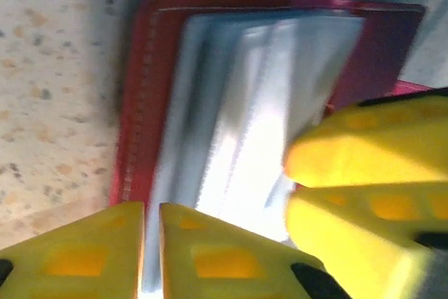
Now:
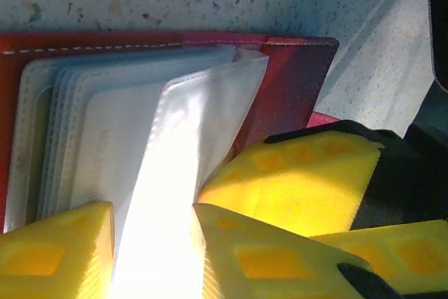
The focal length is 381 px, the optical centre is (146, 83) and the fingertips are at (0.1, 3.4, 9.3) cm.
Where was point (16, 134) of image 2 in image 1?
[175, 77]
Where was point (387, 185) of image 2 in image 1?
out of view
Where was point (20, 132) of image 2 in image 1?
[179, 76]
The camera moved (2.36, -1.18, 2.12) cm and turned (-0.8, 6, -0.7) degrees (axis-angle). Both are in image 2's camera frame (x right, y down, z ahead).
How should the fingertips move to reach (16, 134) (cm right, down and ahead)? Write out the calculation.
Match in image 1: (175, 77)
Lens distortion: small
Without the rotation = (175, 77) rotated by (0.8, -6, 0.7) degrees = (135, 72)
Shift in x = 135 - 16 = 119 px
Pixels from centre = 135 - 146 = -11 px
Depth = (focal length × move right - pixels from centre × move ahead) / shift = (381 × 2.36 - (-11) × 2.12) / 119 = (899.16 - (-23.32)) / 119 = 922.48 / 119 = 7.8 cm
Right of the camera = (x - centre x) × depth / focal length = (16 - 146) × 7.8 / 381 = -2.7 cm
Down from the camera = (y - centre y) × depth / focal length = (134 - 83) × 7.8 / 381 = 1.0 cm
From the fingertips = (right, down, depth) - fingertips = (-2.7, 1.0, 7.8) - (0.1, 3.4, 9.3) = (-2.8, -2.4, -1.5) cm
Would the fingertips close on that exact spot? no
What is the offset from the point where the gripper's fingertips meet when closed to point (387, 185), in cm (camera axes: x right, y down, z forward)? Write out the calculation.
Match in image 1: out of view, so can't triangulate
Depth by eye ≈ 12.8 cm
Right of the camera = (x - centre x) × depth / focal length = (387 - 146) × 12.8 / 381 = 8.1 cm
Down from the camera = (y - centre y) × depth / focal length = (185 - 83) × 12.8 / 381 = 3.4 cm
From the fingertips = (right, down, depth) - fingertips = (8.1, 3.4, 12.8) - (0.1, 3.4, 9.3) = (8.0, 0.0, 3.5) cm
Would the fingertips close on that exact spot? no
